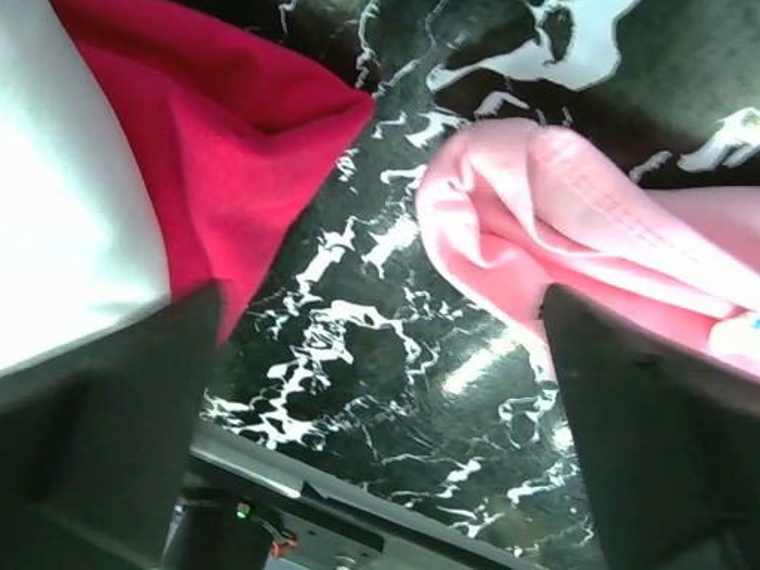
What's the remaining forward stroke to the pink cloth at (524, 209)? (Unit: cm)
~1.1 centimetres.
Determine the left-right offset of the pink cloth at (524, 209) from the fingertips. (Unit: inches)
Right 1.3 inches.
